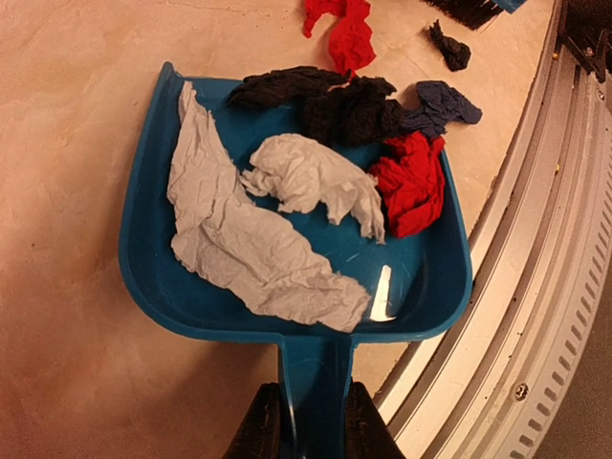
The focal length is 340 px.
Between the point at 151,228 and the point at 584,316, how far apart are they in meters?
0.25

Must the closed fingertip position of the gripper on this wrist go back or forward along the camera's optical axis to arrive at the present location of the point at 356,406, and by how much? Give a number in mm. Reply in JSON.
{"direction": "back", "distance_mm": 17}

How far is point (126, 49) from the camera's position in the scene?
131 mm

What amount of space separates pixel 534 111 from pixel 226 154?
0.678 feet

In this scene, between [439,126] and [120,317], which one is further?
[439,126]

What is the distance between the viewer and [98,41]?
128mm

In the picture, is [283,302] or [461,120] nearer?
[283,302]

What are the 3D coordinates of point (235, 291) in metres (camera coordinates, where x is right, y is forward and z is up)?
(-0.021, 0.098, -0.018)

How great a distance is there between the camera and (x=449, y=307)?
103mm

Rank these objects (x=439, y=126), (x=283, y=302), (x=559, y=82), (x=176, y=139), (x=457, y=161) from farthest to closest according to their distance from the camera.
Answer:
(x=559, y=82)
(x=457, y=161)
(x=439, y=126)
(x=176, y=139)
(x=283, y=302)

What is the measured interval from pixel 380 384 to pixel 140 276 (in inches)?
4.19

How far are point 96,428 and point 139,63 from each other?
0.533 ft

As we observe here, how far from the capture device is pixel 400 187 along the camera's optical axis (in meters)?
0.12

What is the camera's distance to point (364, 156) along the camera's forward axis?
0.13 metres

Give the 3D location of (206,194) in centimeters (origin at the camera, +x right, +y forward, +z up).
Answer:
(-3.2, 10.3, 1.1)

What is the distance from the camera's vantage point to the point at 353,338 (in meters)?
0.09

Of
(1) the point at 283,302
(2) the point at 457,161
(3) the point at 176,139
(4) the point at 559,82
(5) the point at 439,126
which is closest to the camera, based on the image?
(1) the point at 283,302

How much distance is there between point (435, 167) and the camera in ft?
0.40

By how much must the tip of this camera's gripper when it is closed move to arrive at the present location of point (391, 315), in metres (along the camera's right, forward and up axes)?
(0.030, 0.024, 0.020)

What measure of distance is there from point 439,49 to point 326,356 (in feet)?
0.60

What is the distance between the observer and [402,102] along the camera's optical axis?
0.16 metres

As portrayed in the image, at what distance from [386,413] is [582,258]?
0.17 meters

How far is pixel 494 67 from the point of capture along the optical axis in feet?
0.60

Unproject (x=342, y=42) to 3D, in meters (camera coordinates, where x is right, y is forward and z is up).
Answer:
(0.018, 0.148, 0.092)

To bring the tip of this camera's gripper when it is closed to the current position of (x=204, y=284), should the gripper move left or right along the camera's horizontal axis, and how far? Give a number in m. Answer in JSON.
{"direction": "left", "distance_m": 0.035}

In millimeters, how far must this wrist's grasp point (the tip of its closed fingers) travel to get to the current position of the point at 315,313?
27

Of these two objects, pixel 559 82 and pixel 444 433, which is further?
pixel 559 82
